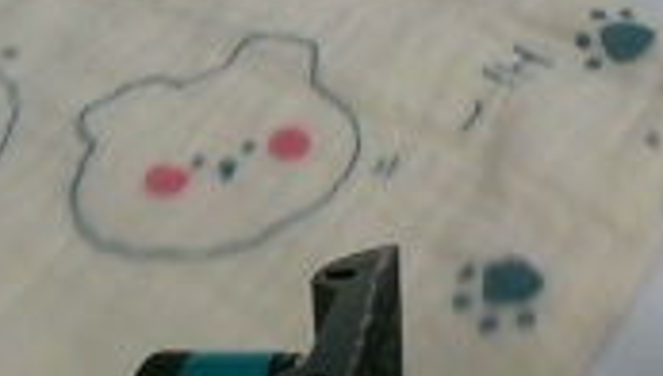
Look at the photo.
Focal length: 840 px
Input: Tell me which of the spot at pixel (113,328) and the spot at pixel (254,40) is more distant from the lens. Answer in a sentence.
Output: The spot at pixel (254,40) sits farther back.
Input: Tell me which of the spot at pixel (289,262) and the spot at pixel (277,55) is more distant from the lens. Answer in a sentence.
Output: The spot at pixel (277,55) sits farther back.
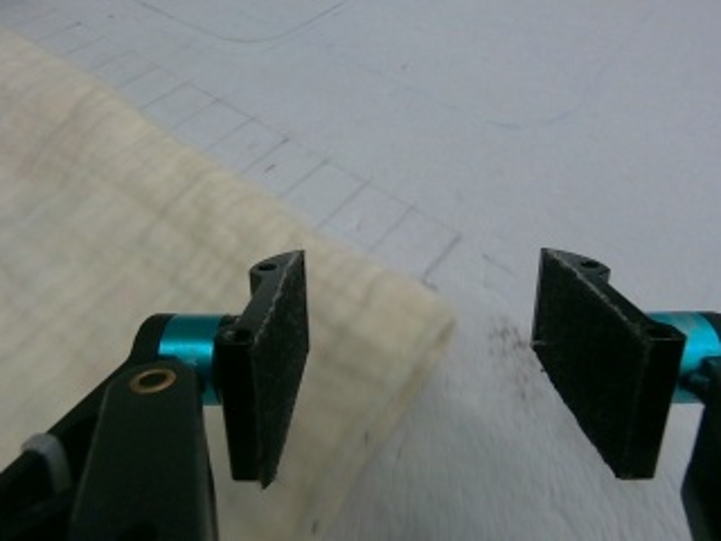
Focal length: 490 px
Input: Tell me which of the towel at pixel (39,226) and the spot at pixel (228,357) is more distant from the lens. Answer in a sentence.
Output: The towel at pixel (39,226) sits farther back.
Input: Tell me which of the spot at pixel (670,125) and the spot at pixel (593,456) is more distant from the lens. Answer in a sentence.
Output: The spot at pixel (670,125) sits farther back.
